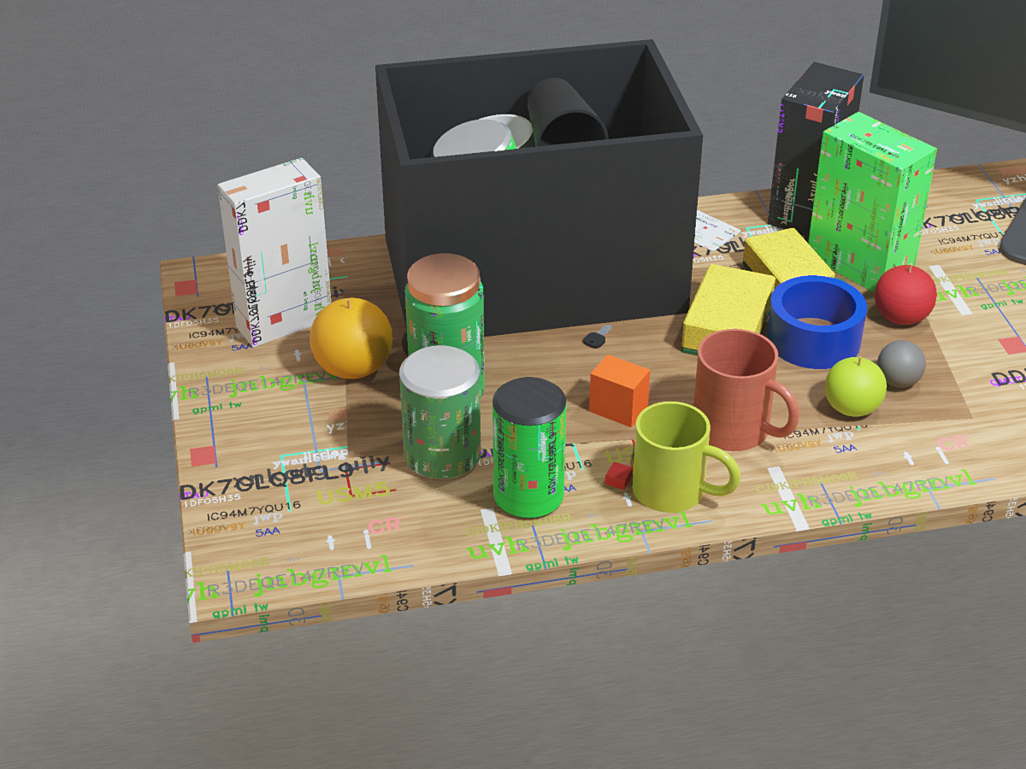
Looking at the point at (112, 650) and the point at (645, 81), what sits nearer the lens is the point at (645, 81).
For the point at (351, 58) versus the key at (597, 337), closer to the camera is the key at (597, 337).
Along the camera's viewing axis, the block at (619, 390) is 1.65 m out.
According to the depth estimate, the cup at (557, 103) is 1.73 m from the camera.
